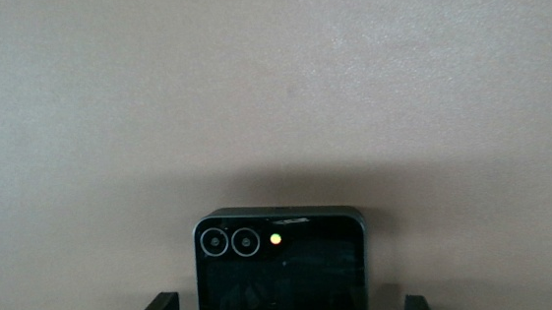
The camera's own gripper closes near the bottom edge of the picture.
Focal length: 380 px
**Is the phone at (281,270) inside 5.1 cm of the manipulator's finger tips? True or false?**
True

